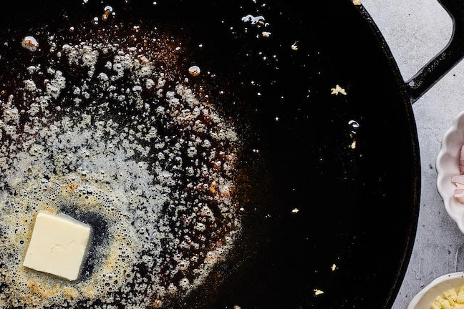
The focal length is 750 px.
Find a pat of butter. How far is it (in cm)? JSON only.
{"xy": [57, 245], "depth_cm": 40.2}
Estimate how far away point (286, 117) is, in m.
0.417
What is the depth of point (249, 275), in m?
0.421
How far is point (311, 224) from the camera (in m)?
0.421
